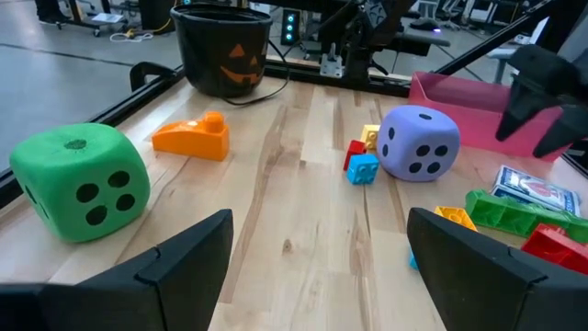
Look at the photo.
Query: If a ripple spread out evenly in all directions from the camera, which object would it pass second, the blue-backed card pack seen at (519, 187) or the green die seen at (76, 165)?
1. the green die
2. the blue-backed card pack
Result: 2
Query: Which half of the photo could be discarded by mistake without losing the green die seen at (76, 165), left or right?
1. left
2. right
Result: 2
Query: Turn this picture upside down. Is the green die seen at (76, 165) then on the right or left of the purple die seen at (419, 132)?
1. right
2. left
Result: 1
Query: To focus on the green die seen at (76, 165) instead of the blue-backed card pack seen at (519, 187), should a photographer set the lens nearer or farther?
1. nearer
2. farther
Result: 1
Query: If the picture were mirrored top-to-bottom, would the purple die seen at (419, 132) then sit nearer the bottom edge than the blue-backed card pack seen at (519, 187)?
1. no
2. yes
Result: 2
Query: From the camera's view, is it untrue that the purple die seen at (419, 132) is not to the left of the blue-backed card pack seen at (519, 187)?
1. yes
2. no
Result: 1
